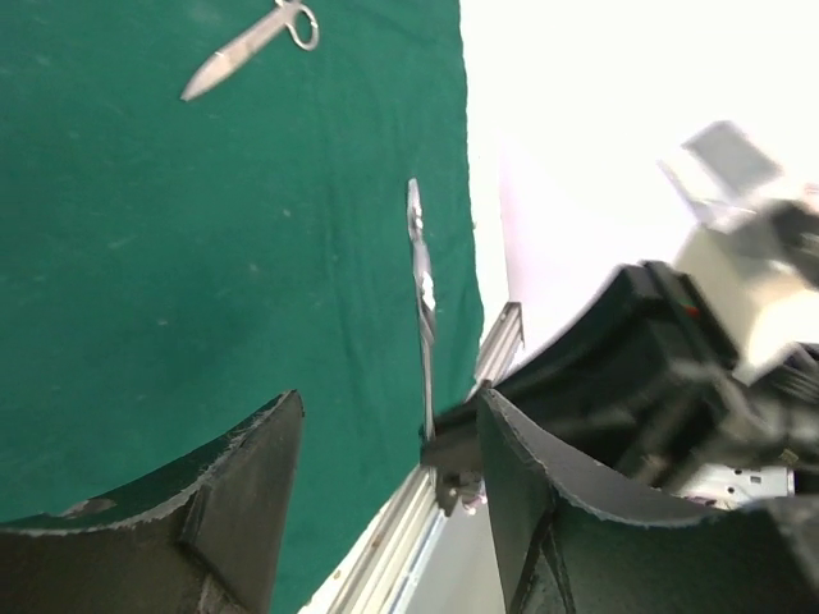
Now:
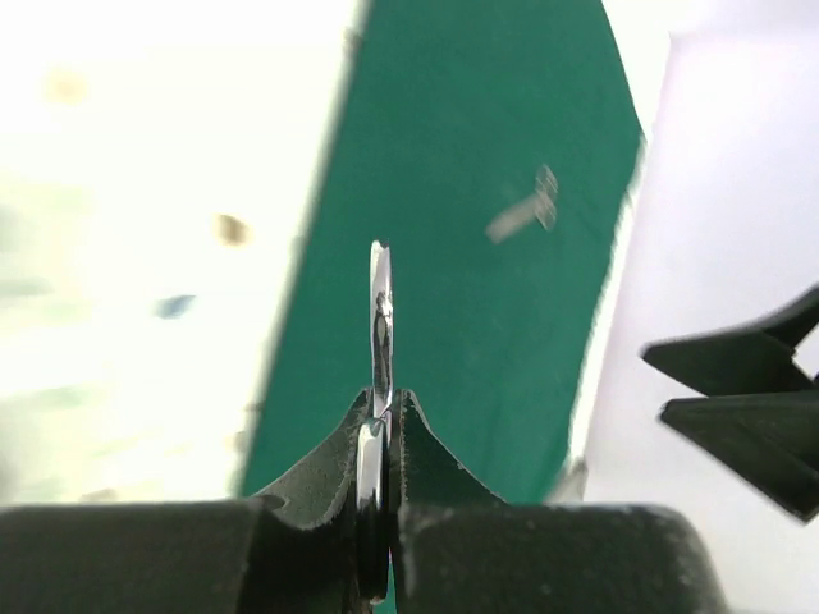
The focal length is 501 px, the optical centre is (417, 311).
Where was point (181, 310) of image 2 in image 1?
out of view
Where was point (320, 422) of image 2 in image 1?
out of view
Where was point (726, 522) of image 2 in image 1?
hidden
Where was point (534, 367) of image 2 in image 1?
[389, 242]
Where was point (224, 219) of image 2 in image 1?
out of view
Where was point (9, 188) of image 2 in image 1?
out of view
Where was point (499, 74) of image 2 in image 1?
out of view
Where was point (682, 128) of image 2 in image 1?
out of view
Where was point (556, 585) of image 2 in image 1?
on the gripper
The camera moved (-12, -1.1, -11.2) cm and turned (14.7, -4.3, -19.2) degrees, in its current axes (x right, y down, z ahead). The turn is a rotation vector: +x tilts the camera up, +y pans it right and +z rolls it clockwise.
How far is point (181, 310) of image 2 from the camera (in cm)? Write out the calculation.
Match in image 1: out of view, so can't triangulate
Depth ≈ 19.6 cm
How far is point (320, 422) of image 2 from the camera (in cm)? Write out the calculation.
Match in image 1: out of view, so can't triangulate
Depth ≈ 27.5 cm
